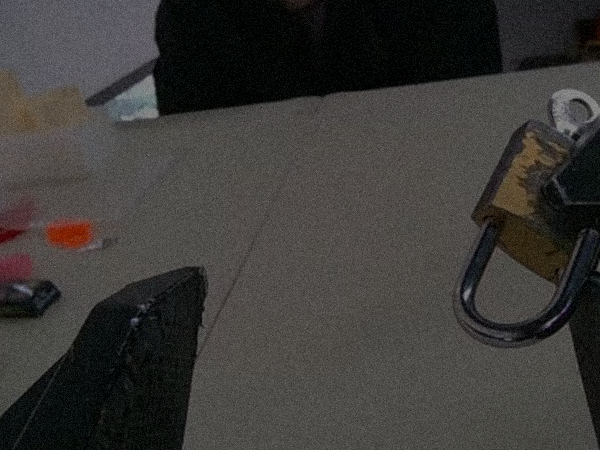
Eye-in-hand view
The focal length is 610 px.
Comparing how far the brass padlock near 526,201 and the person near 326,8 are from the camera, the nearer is the brass padlock.
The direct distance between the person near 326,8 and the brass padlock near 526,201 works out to 76.2 centimetres.
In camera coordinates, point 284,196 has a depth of 50.5 centimetres.
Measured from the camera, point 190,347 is 9.4 centimetres away.
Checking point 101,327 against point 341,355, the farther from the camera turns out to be point 341,355.
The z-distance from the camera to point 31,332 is 38.8 centimetres.
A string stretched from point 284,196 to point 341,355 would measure 21.2 centimetres.
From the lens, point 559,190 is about 9.8 centimetres away.
